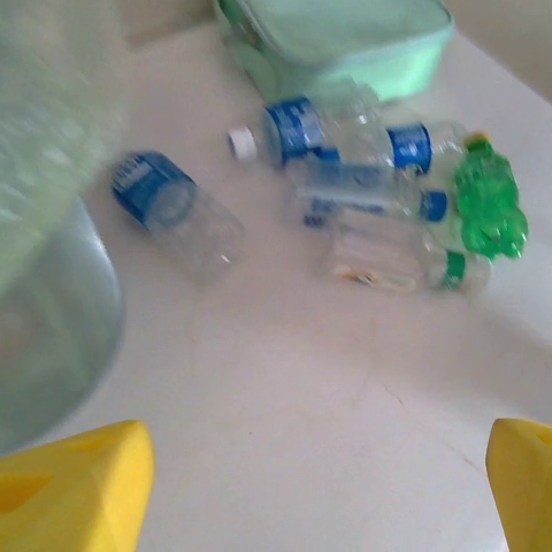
Question: If the image is rotated 180 degrees, which side of the Pocari Sweat bottle at (192, 227) does the blue label at (409, 140) end up on: left or right?
Answer: Left

Question: In this photo, which way should my eyes move to go from the blue label at (409, 140) to the Pocari Sweat bottle at (192, 227), left or right?
Answer: Left

